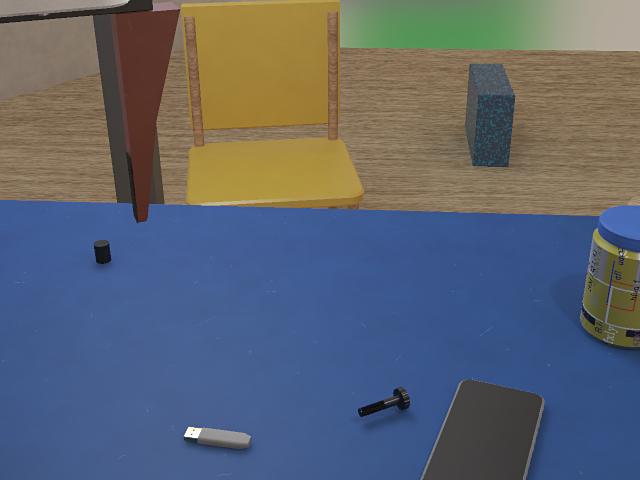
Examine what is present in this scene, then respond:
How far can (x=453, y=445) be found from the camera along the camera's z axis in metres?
0.67

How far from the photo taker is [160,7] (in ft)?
1.26

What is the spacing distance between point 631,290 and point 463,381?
0.580ft

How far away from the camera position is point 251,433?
2.279 ft

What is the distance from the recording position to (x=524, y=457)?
0.65 metres

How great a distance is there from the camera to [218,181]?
2141 mm

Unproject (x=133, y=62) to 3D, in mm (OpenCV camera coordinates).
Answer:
(-85, -81, 383)

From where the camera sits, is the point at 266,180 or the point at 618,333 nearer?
the point at 618,333

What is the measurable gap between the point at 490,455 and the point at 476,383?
0.09 metres

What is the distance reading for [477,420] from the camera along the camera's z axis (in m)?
0.69

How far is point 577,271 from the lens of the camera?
3.055ft

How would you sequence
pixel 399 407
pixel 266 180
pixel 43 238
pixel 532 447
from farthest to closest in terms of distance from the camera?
pixel 266 180, pixel 43 238, pixel 399 407, pixel 532 447

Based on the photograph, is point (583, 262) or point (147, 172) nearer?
point (147, 172)

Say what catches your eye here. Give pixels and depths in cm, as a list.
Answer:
- plug (218, 437): 67.9 cm
- cap (102, 251): 94.9 cm

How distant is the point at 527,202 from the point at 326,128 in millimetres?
1107

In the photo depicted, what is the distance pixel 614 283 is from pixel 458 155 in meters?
2.81

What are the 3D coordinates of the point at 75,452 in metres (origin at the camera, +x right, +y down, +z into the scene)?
(-0.197, 0.171, 0.676)

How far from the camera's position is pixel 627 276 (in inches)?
29.92
